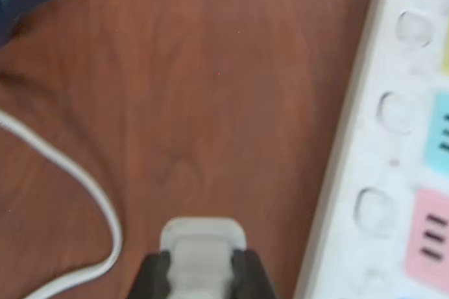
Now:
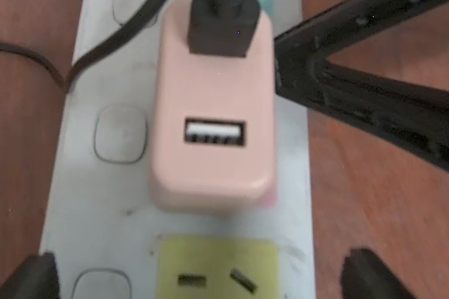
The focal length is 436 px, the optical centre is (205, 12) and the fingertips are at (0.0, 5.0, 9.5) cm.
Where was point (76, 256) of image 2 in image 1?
[400, 4]
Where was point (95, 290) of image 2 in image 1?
[410, 22]
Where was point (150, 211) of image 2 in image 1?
out of view
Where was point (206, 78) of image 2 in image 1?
out of view
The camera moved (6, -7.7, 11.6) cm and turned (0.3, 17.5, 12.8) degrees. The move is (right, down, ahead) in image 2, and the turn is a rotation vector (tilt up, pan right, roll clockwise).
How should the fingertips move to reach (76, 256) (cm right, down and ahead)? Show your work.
Same point in image 1: (400, 4)
Lens distortion: small
Without the rotation = (400, 4) rotated by (-0.3, -17.5, -12.8) degrees = (251, -19)
Shift in y = -19 - 256 = -275 px
Pixels from centre = -19 - 12 = -31 px
Depth = (focal length * move down - pixels from centre * move ahead) / shift = (436 * (-7.7) - (-31) * 11.6) / (-275) = (-3357.2 - (-359.6)) / (-275) = -2997.6 / (-275) = 10.9 cm
Right of the camera: about -3.2 cm
Down from the camera: about 5.7 cm
Offset = (right, down, depth) - fingertips = (-3.2, 5.7, 10.9) - (0.0, 5.0, 9.5) = (-3.2, 0.7, 1.4) cm
Between the fingers? maybe
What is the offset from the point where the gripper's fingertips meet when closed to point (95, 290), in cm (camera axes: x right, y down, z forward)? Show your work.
Same point in image 1: (410, 22)
Lens distortion: small
Without the rotation = (410, 22) rotated by (-0.3, -17.5, -12.8) degrees = (262, -4)
Shift in y = -4 - 290 = -294 px
Pixels from centre = -4 - 12 = -16 px
Depth = (focal length * move down - pixels from centre * move ahead) / shift = (436 * (-7.7) - (-16) * 11.6) / (-294) = (-3357.2 - (-185.6)) / (-294) = -3171.6 / (-294) = 10.8 cm
Right of the camera: about -2.7 cm
Down from the camera: about 6.4 cm
Offset = (right, down, depth) - fingertips = (-2.7, 6.4, 10.8) - (0.0, 5.0, 9.5) = (-2.7, 1.4, 1.3) cm
Between the fingers? no
